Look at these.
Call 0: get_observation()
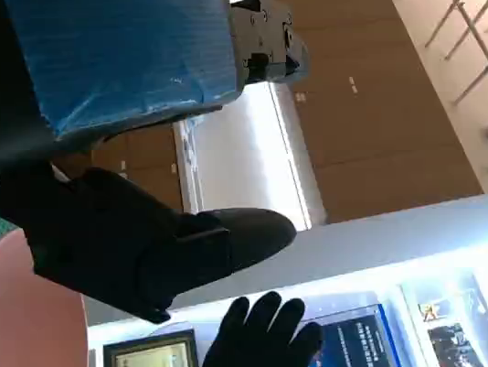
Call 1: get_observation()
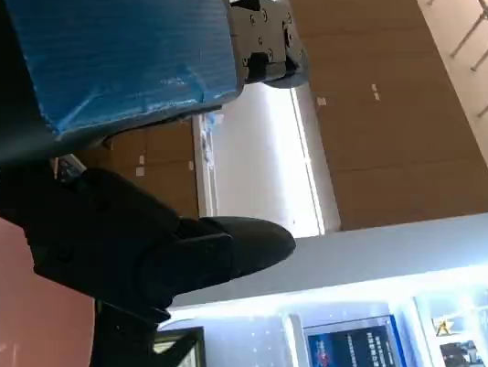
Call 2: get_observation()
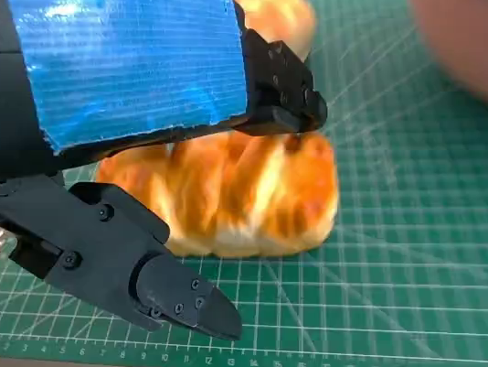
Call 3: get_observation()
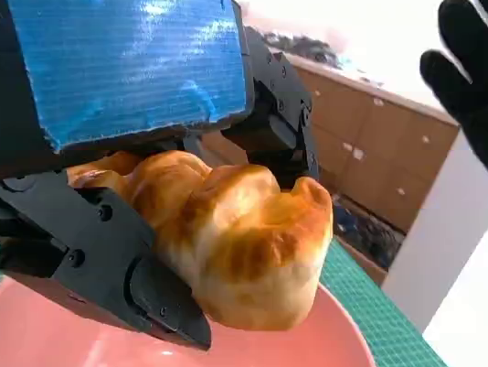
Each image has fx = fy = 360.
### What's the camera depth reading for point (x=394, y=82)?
I'd say 182 cm.

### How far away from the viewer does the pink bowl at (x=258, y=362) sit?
25 cm, roughly.

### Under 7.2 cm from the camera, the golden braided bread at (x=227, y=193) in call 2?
no

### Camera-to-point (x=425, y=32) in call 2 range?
Approximately 19 cm.

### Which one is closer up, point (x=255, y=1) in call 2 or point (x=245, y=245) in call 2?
Point (x=245, y=245) in call 2 is the nearer one.

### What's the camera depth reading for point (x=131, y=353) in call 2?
Around 15 cm.

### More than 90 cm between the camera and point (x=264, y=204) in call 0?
yes

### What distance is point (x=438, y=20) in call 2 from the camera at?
17 cm or so.

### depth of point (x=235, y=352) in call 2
15 cm from the camera.

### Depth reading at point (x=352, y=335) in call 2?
14 cm from the camera.

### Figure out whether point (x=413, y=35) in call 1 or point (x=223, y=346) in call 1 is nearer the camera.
Looks like point (x=223, y=346) in call 1.

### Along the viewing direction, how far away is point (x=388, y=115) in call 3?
Around 165 cm.

